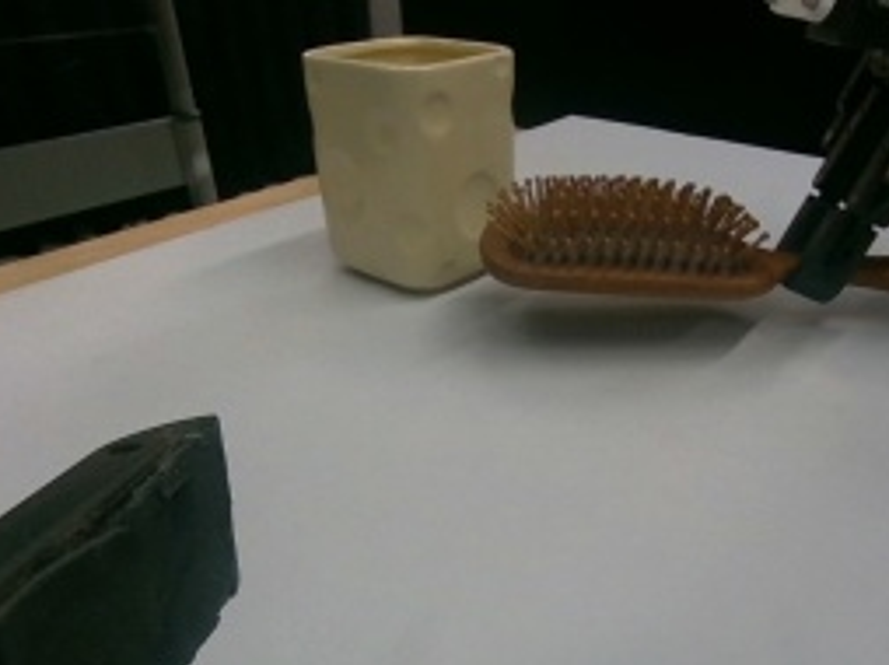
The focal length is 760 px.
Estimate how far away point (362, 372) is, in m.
0.33
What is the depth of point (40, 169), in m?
1.55
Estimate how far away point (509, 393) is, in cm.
31.8
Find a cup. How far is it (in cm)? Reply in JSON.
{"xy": [411, 159], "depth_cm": 34.9}
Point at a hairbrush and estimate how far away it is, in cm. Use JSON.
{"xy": [617, 239], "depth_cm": 33.3}
